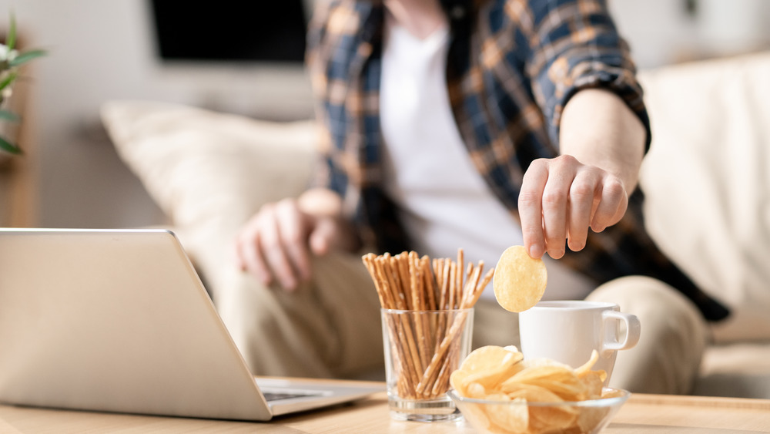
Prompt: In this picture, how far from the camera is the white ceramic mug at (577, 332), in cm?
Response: 100 cm.

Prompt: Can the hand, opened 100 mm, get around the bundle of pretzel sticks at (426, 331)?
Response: Yes.

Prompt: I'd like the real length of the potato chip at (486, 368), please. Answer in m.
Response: 0.06 m.

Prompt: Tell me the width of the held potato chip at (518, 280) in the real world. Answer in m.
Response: 0.05 m.

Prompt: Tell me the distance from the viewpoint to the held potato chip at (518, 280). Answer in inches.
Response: 38 in.

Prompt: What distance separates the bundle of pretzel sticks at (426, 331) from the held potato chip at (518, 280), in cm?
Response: 12 cm.

